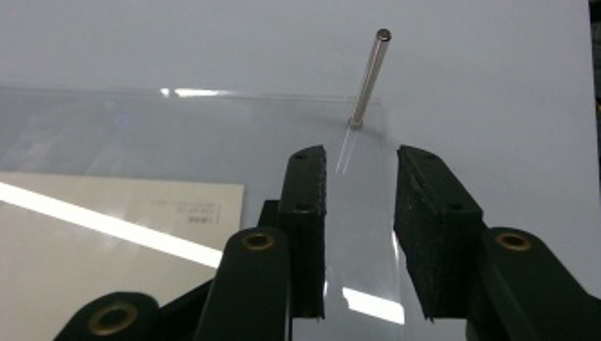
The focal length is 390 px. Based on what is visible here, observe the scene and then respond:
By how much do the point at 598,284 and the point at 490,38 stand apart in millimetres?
154

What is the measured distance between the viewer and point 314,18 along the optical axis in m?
0.239

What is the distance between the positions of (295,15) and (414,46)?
76 mm

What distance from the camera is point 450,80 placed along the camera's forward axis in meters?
0.225

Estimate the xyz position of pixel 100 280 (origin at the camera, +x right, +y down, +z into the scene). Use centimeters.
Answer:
(-8.3, 4.6, 17.2)

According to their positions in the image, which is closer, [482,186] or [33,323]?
[33,323]

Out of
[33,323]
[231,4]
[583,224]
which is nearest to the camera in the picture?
[33,323]

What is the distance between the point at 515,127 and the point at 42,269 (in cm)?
24.2

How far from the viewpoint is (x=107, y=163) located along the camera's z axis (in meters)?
0.194

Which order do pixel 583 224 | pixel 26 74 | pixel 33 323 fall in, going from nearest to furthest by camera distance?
pixel 33 323, pixel 583 224, pixel 26 74

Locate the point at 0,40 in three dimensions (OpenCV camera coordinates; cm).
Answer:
(-16.2, -7.1, 22.1)

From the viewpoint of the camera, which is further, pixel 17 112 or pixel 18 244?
pixel 17 112

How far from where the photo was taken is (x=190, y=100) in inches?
8.30

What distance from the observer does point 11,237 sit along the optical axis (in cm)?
17.7

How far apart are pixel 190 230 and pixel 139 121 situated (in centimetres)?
6.5

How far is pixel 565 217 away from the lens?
0.193m

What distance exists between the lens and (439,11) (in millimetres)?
248

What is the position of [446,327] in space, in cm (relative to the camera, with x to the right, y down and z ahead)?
(6.4, 6.8, 16.9)

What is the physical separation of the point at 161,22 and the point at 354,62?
11.6cm

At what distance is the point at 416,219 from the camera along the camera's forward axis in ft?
0.287

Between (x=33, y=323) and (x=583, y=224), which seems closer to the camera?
(x=33, y=323)

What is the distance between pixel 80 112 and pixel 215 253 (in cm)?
10.3

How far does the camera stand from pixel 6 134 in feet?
0.648
